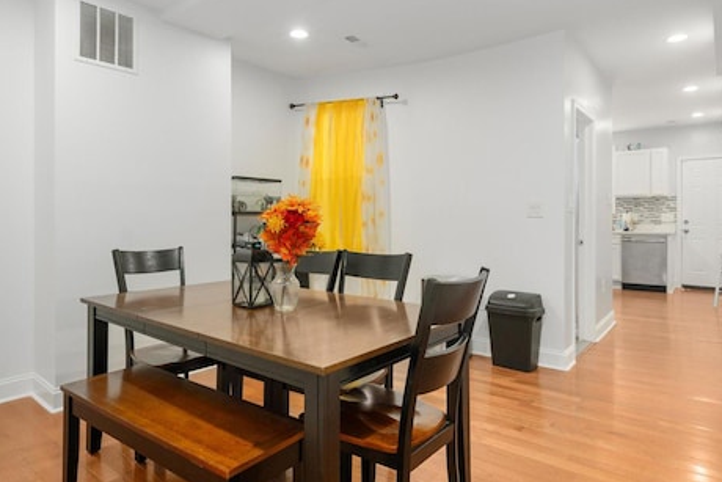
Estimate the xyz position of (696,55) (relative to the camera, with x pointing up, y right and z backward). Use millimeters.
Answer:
(1636, 2945, -4326)

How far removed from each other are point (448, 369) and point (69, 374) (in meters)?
2.51

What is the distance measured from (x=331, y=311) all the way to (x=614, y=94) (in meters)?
5.29

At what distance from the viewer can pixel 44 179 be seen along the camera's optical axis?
299cm

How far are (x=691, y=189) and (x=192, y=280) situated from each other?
7.89 metres

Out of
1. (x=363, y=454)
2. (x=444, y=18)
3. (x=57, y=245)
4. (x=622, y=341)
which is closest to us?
(x=363, y=454)

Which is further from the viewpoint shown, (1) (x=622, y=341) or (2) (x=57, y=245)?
(1) (x=622, y=341)

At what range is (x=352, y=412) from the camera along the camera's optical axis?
74.1 inches

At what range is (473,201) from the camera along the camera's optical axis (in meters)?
4.25

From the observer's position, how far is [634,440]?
2.69m

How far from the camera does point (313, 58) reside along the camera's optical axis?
449 cm

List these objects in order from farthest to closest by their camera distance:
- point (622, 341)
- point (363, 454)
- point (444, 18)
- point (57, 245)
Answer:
point (622, 341) → point (444, 18) → point (57, 245) → point (363, 454)

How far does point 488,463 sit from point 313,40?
3.29 metres

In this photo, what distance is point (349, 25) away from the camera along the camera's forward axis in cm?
363

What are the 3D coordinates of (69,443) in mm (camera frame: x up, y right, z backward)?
(-839, -1214, -2070)

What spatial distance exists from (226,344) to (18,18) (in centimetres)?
283

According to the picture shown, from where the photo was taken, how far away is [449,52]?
4199mm

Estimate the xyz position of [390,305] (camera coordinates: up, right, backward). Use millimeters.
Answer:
(-294, 133, -2309)

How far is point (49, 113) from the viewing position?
292 cm

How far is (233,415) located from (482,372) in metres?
2.44

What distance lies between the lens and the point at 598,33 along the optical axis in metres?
3.74

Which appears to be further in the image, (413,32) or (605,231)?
(605,231)
